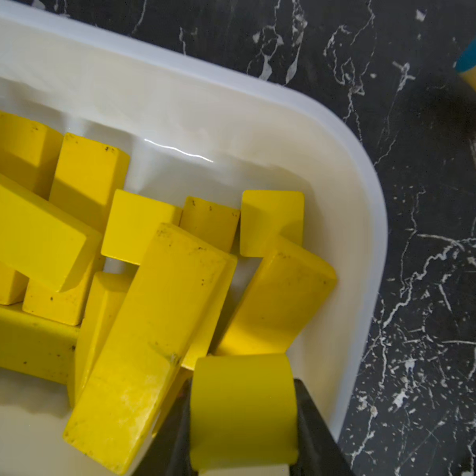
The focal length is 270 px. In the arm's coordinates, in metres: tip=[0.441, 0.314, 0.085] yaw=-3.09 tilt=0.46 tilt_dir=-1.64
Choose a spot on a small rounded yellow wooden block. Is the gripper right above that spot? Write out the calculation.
Small rounded yellow wooden block: at (242, 421)
Where the gripper would land: (249, 393)
Offset right in the image: about -0.003 m
Offset up in the image: about 0.002 m
Image right, in the arm's axes = (cos(yaw), sin(yaw)) = (cos(-3.09), sin(-3.09)) = (-0.999, -0.052)
Image up, in the arm's axes = (-sin(yaw), cos(yaw)) = (0.052, -0.999)
Move = offset right * image right + offset up * image up = -0.003 * (-0.999, -0.052) + 0.002 * (0.052, -0.999) = (0.003, -0.002) m
Target = tip + move = (0.441, 0.314) + (0.003, -0.002) = (0.444, 0.312) m
Length of the move = sqrt(0.003^2 + (-0.002)^2) = 0.004 m
Lined up (within 0.02 m)? 0.004 < 0.02, so yes
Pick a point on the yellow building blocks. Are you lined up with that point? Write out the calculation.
Yellow building blocks: at (166, 297)
Where the gripper would land: (249, 393)
Offset right in the image: about -0.033 m
Offset up in the image: about 0.030 m
Image right, in the arm's axes = (cos(yaw), sin(yaw)) = (cos(-3.09), sin(-3.09)) = (-0.999, -0.052)
Image up, in the arm's axes = (-sin(yaw), cos(yaw)) = (0.052, -0.999)
Move = offset right * image right + offset up * image up = -0.033 * (-0.999, -0.052) + 0.030 * (0.052, -0.999) = (0.035, -0.028) m
Target = tip + move = (0.441, 0.314) + (0.035, -0.028) = (0.476, 0.286) m
Length of the move = sqrt(0.035^2 + (-0.028)^2) = 0.045 m
Lined up (within 0.02 m)? 0.045 >= 0.02, so no
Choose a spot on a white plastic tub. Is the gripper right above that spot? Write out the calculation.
White plastic tub: at (351, 197)
Where the gripper would land: (249, 393)
Offset right in the image: about 0.040 m
Offset up in the image: about 0.067 m
Image right, in the arm's axes = (cos(yaw), sin(yaw)) = (cos(-3.09), sin(-3.09)) = (-0.999, -0.052)
Image up, in the arm's axes = (-sin(yaw), cos(yaw)) = (0.052, -0.999)
Move = offset right * image right + offset up * image up = 0.040 * (-0.999, -0.052) + 0.067 * (0.052, -0.999) = (-0.036, -0.069) m
Target = tip + move = (0.441, 0.314) + (-0.036, -0.069) = (0.405, 0.245) m
Length of the move = sqrt((-0.036)^2 + (-0.069)^2) = 0.078 m
Lined up (within 0.02 m)? 0.078 >= 0.02, so no
